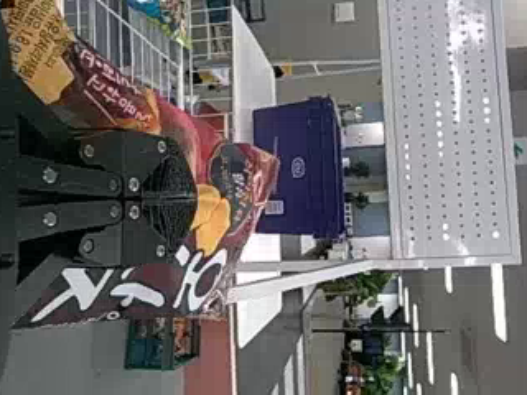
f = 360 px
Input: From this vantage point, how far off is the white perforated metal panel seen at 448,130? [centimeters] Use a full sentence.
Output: The white perforated metal panel seen at 448,130 sits 55.5 centimeters from the camera.
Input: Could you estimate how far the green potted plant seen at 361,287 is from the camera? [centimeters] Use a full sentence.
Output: The z-distance from the camera to the green potted plant seen at 361,287 is 892.0 centimeters.
